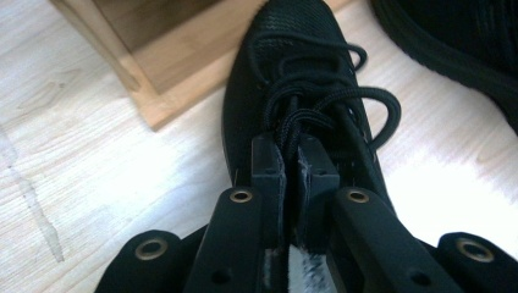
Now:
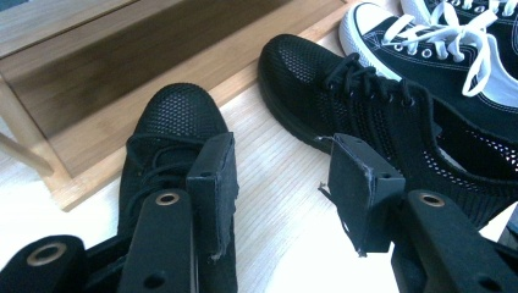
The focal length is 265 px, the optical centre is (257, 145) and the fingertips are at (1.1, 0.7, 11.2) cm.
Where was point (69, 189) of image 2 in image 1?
[157, 106]
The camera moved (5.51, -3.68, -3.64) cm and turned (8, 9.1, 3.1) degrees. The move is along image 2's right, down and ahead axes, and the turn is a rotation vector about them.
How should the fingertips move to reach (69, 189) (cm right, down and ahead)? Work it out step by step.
Same point in image 1: (157, 106)
Lens distortion: small
Corrected for the turn = (157, 106) rotated by (-8, -9.1, -3.1) degrees = (106, 149)
Disparity in y = 149 - 189 = -40 px
Pixels from centre = 149 - 145 = 4 px
Depth = (focal length · move down - pixels from centre · move ahead) / disparity = (265 · (-3.68) - 4 · (-3.64)) / (-40) = (-975.2 - (-14.56)) / (-40) = -960.64 / (-40) = 24.0 cm
Right of the camera ≈ -17.2 cm
Down from the camera ≈ 4.0 cm
From the fingertips = (right, down, depth) - fingertips = (-17.2, 4.0, 24.0) - (1.1, 0.7, 11.2) = (-18.3, 3.3, 12.8) cm
Would the fingertips close on that exact spot? no
